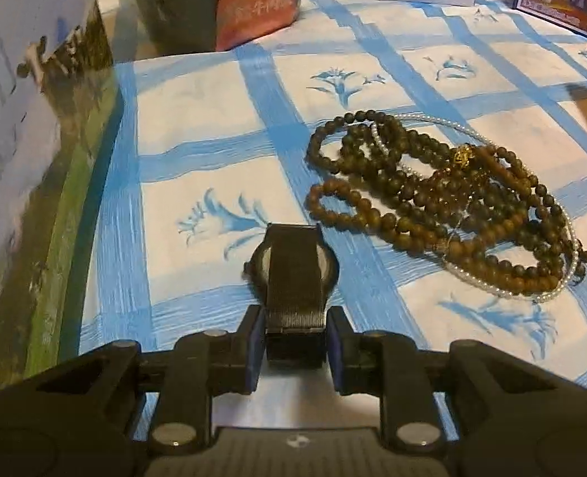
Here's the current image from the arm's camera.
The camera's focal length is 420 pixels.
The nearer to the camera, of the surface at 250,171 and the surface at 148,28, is the surface at 250,171.
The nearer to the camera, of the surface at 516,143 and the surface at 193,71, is the surface at 516,143.
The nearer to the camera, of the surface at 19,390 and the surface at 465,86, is the surface at 19,390.
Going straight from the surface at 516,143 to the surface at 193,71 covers 26.0 cm.
